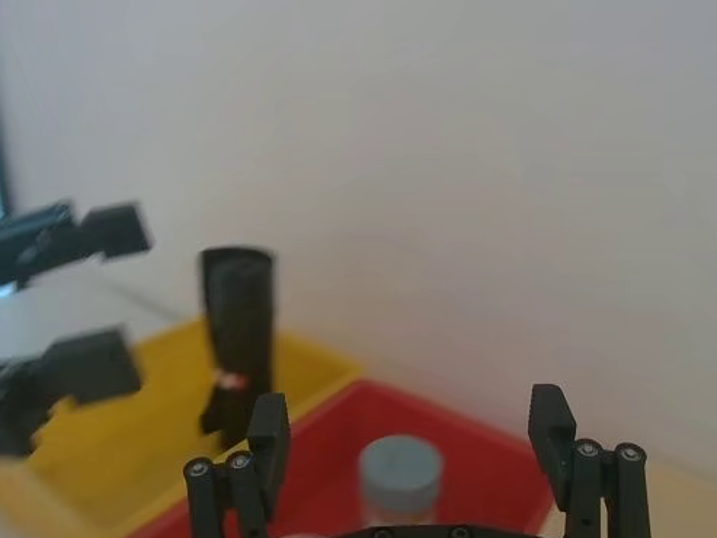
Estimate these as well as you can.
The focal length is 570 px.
distance camera to point (656, 220) (cm): 33.1
range to the garbage bag roll located at (240, 330) (cm): 41.1
farther of point (659, 322) and point (304, 31): point (304, 31)
point (508, 214) z-depth (cm): 39.2
point (99, 487) depth from viewpoint (cm): 42.1
point (61, 324) camera range (cm): 64.9
